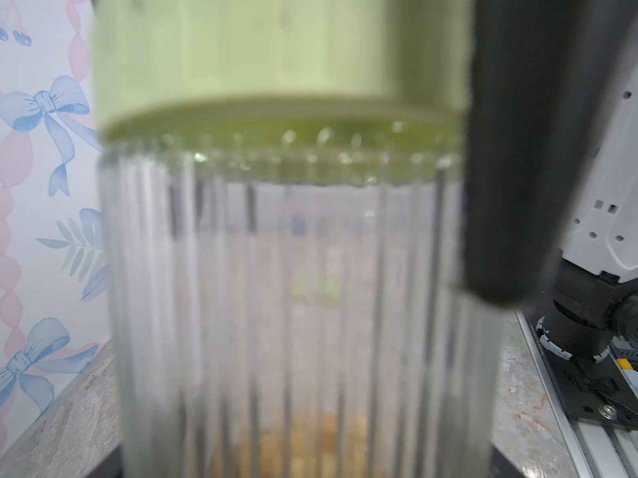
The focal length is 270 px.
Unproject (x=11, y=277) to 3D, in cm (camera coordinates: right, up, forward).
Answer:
(-48.8, -5.6, 39.7)

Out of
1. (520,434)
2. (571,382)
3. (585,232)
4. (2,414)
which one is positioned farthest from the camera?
(2,414)

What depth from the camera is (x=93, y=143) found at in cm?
51.0

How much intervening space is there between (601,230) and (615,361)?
0.200 meters

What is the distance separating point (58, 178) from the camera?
1.497ft

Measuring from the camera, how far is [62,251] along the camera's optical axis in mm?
460

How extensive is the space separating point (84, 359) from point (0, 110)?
419 mm

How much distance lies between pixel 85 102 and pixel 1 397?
491 mm

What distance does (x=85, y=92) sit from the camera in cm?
49.7

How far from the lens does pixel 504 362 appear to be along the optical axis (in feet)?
1.233

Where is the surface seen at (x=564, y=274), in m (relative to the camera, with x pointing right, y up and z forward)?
(0.284, -0.039, 0.325)

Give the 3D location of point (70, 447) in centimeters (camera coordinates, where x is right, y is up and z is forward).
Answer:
(-35.6, -28.1, 35.9)

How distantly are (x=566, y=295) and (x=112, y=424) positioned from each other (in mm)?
634

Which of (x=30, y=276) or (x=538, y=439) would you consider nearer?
(x=538, y=439)

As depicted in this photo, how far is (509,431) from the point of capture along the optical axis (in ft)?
1.030

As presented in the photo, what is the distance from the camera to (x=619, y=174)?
0.821 ft

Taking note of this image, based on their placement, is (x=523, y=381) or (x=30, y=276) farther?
(x=30, y=276)

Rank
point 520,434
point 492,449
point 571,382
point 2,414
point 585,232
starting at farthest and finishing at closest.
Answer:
point 2,414 > point 571,382 > point 520,434 > point 585,232 > point 492,449

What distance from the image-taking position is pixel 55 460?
349mm

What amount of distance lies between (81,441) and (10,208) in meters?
0.352

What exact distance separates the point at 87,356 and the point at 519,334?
754mm

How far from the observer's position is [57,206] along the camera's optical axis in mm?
455

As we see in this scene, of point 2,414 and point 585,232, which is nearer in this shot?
point 585,232
